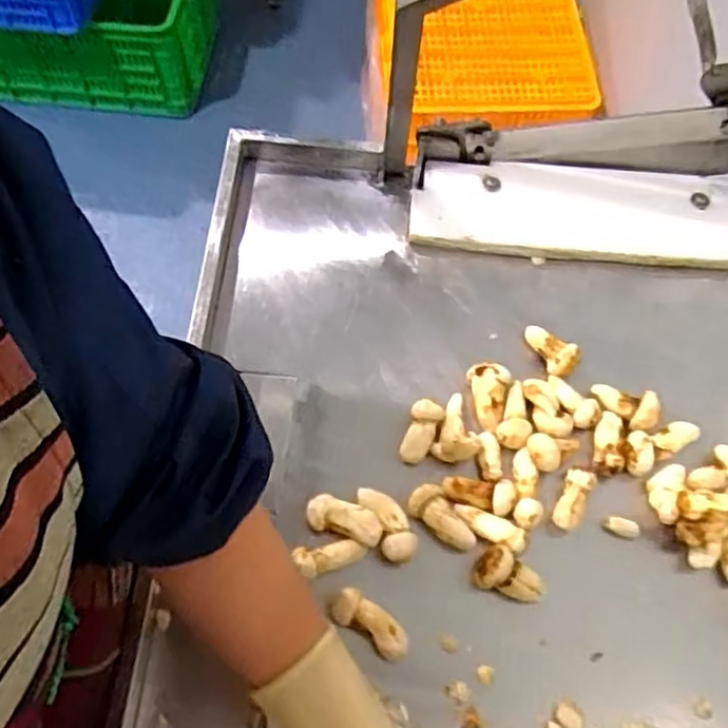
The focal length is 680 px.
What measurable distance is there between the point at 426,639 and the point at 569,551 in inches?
5.23

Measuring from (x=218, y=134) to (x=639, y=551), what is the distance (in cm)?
139.7

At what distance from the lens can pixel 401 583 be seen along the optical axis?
51.2 cm

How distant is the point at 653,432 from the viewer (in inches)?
21.42

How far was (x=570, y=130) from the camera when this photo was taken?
2.019 feet

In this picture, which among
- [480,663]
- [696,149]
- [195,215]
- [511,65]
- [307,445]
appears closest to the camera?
[480,663]

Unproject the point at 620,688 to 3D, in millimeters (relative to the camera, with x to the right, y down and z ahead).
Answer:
(182, 230, 483)

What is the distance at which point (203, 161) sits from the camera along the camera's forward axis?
159.5cm

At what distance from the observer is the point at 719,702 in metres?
0.482

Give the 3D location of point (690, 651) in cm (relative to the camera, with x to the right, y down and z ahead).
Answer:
(23.9, 21.1, 49.9)

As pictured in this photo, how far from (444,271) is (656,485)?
0.823 ft

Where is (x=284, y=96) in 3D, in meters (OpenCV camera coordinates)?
(-0.199, -0.667, 1.697)

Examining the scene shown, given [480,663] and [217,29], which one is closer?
[480,663]

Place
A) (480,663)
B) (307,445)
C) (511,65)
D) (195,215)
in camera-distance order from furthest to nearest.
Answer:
1. (195,215)
2. (511,65)
3. (307,445)
4. (480,663)

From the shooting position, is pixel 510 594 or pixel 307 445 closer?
pixel 510 594

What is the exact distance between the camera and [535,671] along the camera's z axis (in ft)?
1.591

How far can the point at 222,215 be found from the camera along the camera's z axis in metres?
0.605

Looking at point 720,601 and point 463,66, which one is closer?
point 720,601

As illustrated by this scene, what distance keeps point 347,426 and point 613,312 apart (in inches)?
10.33

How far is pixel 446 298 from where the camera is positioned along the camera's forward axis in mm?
607

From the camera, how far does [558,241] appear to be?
24.07 inches

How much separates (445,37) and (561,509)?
3.653ft

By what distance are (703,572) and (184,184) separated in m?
1.371
